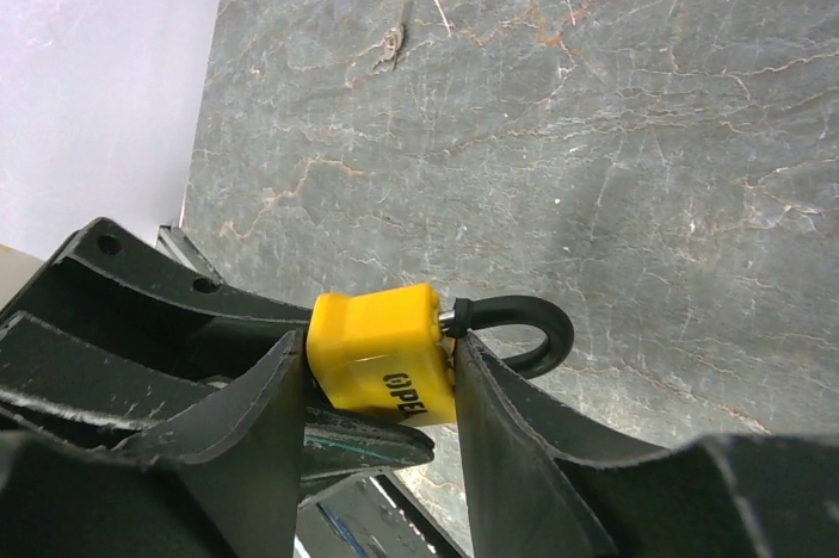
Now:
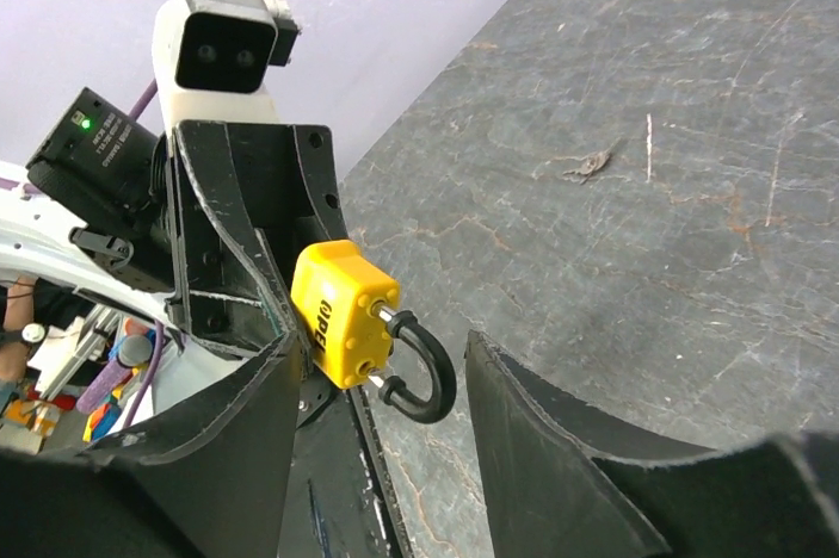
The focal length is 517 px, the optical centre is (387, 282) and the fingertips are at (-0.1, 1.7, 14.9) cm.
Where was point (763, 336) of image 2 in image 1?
[620, 141]
